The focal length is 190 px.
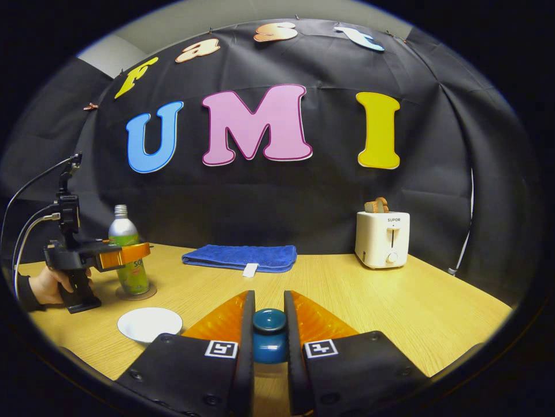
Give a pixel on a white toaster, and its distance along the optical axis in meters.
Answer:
(381, 238), 0.397 meters

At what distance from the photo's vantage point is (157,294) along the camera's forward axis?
285mm

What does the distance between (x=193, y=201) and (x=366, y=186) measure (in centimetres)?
61.8

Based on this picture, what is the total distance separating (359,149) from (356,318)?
52.7 centimetres

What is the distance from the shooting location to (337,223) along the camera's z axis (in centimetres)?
60.2

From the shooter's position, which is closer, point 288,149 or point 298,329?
point 298,329

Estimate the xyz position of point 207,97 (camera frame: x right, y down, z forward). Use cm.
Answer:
(-25.3, -47.8, 54.2)

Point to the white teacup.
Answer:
(148, 323)

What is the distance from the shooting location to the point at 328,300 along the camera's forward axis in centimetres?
29.8

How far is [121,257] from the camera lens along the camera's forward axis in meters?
0.21

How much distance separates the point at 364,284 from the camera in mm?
345

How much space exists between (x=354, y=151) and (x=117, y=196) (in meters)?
1.07

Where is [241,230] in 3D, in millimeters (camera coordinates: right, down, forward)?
(-130, 89, 655)

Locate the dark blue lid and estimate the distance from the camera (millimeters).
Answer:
(269, 336), 85 millimeters

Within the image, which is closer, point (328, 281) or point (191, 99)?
point (328, 281)

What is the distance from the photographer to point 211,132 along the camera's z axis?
575 millimetres

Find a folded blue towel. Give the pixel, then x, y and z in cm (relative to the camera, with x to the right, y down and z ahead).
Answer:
(239, 256), at (-12.2, 17.3, 56.4)

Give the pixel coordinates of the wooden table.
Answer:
[417, 307]

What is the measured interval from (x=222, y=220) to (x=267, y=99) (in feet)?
1.68

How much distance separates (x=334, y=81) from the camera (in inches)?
18.73

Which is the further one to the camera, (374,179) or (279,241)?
(279,241)

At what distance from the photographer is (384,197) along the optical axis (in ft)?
1.81
